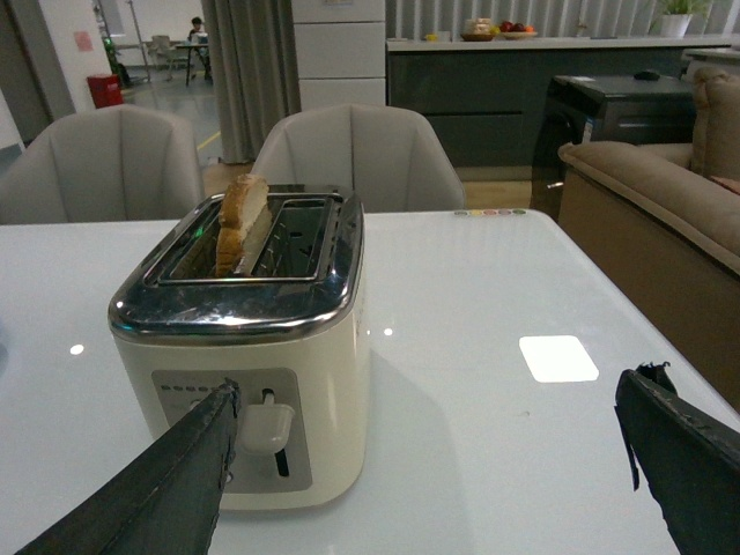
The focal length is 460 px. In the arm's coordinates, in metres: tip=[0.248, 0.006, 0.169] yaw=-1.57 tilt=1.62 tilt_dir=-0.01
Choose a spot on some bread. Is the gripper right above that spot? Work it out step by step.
Bread: at (241, 221)
Spot straight below the gripper: below the picture
Offset right in the picture ≈ -0.103 m
Offset up in the picture ≈ 0.236 m
Picture right, in the arm's axes = (cos(yaw), sin(yaw)) = (cos(-1.57), sin(-1.57)) = (0.001, -1.000)
Picture up, in the arm's axes = (-sin(yaw), cos(yaw)) = (1.000, 0.001)
Move = offset right × picture right + offset up × picture up = -0.103 × (0.001, -1.000) + 0.236 × (1.000, 0.001) = (0.236, 0.103) m
Goal = tip + move = (0.248, 0.006) + (0.236, 0.103) = (0.484, 0.109) m
Distance to move = √(0.236² + 0.103²) = 0.257 m
Lined up (within 0.02 m)? 0.257 ≥ 0.02, so no
